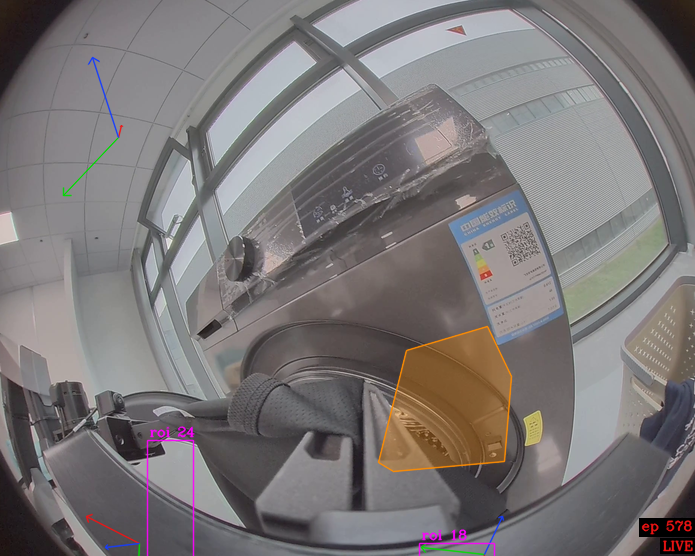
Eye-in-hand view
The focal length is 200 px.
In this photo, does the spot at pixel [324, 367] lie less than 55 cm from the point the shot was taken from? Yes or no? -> yes
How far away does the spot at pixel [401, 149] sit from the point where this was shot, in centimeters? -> 14.0 cm
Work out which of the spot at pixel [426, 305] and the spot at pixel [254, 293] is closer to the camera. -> the spot at pixel [426, 305]
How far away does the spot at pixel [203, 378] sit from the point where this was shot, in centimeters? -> 183.2 cm
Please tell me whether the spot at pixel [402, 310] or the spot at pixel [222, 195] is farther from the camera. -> the spot at pixel [222, 195]
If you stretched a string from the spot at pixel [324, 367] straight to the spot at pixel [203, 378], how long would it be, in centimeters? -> 257.1 cm
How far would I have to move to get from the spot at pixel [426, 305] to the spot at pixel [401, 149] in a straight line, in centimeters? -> 13.2 cm
